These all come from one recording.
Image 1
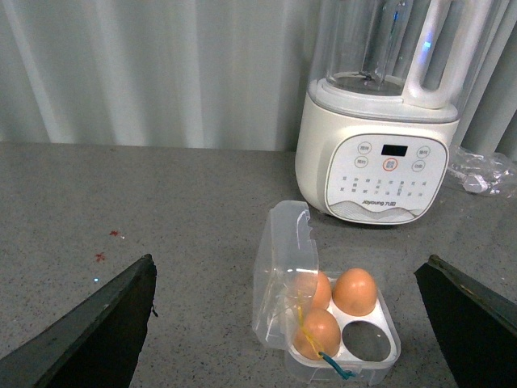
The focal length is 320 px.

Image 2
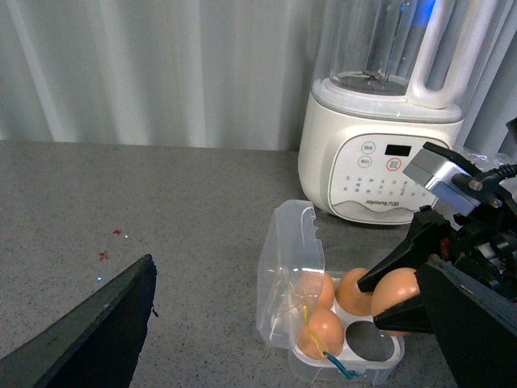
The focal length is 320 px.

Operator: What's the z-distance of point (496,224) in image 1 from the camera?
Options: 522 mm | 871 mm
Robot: 522 mm
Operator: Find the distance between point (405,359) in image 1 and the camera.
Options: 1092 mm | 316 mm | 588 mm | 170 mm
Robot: 316 mm
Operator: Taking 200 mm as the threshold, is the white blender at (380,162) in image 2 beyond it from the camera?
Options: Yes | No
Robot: Yes
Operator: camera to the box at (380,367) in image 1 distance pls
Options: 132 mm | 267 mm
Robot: 267 mm
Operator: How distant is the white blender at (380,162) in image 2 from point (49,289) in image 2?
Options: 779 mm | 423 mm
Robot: 423 mm
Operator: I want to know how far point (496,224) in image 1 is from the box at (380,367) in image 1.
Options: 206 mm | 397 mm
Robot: 397 mm
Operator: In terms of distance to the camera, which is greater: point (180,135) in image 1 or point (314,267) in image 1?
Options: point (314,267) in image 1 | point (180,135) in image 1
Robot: point (180,135) in image 1
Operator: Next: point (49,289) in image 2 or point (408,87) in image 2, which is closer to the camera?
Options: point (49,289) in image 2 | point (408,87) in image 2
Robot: point (49,289) in image 2
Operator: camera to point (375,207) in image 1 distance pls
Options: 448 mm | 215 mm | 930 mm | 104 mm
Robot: 448 mm
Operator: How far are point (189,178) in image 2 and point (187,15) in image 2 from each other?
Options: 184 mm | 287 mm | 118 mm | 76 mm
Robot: 287 mm
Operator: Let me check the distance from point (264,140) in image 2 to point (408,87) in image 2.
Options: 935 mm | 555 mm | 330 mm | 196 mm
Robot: 330 mm
